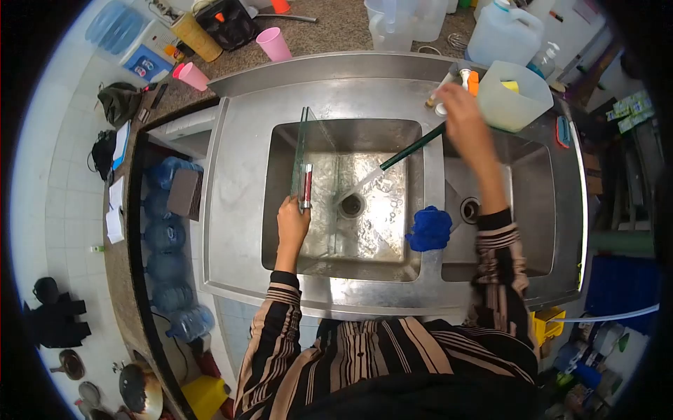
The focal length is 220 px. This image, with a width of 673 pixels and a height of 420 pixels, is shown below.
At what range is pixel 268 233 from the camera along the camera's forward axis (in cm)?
61.7

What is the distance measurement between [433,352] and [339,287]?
1.148ft

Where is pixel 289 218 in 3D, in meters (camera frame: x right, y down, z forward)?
(-0.102, 0.000, 0.427)

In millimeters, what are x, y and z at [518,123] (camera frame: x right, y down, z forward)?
(495, -265, 398)

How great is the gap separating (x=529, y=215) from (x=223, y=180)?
123.9 centimetres

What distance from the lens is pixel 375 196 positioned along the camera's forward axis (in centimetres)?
84.7

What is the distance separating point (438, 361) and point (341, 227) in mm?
689

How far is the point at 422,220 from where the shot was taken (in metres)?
0.517

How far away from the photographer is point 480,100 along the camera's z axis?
0.403 m

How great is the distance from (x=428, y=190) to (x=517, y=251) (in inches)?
11.78

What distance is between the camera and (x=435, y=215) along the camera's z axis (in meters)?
0.503

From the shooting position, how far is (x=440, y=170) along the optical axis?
526 millimetres

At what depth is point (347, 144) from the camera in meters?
0.824

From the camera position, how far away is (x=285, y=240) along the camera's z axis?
0.419 m

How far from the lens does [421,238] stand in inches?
20.63

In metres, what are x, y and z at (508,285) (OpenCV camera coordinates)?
(0.271, 0.107, 0.258)

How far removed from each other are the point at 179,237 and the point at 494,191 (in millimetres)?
1920
